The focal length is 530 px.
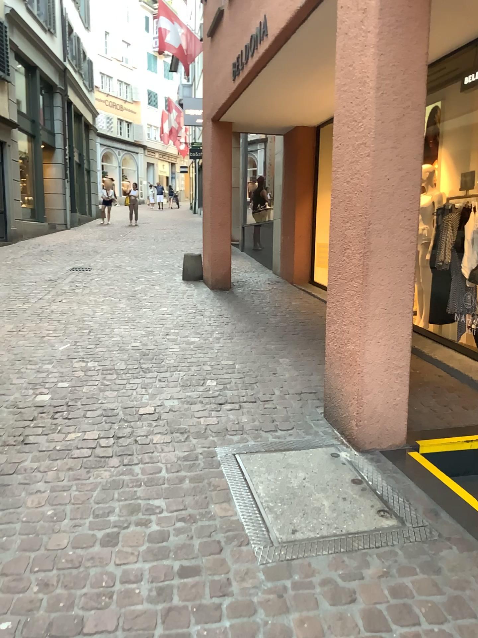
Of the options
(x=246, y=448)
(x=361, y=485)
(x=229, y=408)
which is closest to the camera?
(x=361, y=485)

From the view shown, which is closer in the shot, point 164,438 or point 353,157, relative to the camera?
point 353,157

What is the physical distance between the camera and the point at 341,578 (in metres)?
1.87

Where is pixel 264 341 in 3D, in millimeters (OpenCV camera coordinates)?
(232, 264, 4754)

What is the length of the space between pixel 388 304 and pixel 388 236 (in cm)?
35

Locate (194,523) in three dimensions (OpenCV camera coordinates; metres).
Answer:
(-0.18, 0.87, 2.19)

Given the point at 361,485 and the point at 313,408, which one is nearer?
the point at 361,485

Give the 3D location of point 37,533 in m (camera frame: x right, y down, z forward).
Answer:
(-0.80, 0.88, 2.11)

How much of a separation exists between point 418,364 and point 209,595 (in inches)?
117

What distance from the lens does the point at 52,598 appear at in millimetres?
1771

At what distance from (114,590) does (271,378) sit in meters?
2.22

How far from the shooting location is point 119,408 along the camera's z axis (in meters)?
3.35

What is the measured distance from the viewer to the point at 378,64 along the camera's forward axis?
2580mm

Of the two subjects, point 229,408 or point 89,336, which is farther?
point 89,336

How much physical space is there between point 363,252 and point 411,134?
0.62 m

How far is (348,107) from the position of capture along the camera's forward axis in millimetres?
2725

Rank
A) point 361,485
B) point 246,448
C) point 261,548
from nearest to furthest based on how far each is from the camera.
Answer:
point 261,548, point 361,485, point 246,448

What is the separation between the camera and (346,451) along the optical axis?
2846 millimetres

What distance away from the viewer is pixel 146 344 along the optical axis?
4691 mm

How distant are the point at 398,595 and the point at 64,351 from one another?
341 cm

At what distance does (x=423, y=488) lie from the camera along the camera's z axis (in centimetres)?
248

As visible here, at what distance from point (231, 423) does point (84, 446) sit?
847 millimetres

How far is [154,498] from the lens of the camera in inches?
93.1
